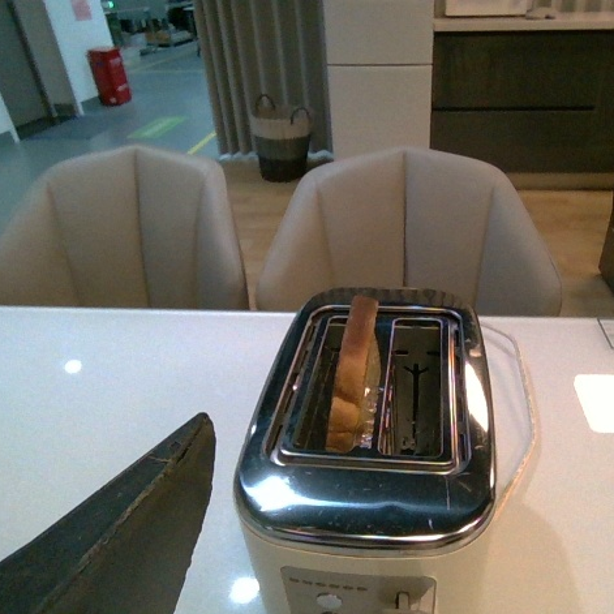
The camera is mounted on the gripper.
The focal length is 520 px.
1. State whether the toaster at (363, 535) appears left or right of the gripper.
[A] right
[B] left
B
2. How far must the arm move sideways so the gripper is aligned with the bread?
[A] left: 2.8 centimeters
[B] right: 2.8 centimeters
A
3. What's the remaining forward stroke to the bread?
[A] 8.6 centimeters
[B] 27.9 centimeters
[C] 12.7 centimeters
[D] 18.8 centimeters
D
